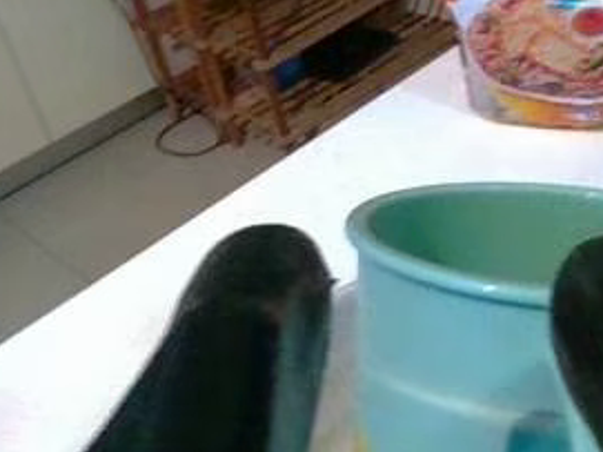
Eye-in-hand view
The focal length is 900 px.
Given 9.7 centimeters, is the mug at (x=501, y=413) nearer the camera than that? Return a boolean. false
Find the distance between the spot at (x=239, y=390) and the camera. 7.2 centimeters
What's the z-distance of the spot at (x=535, y=52) from the camera? 38.8 centimeters
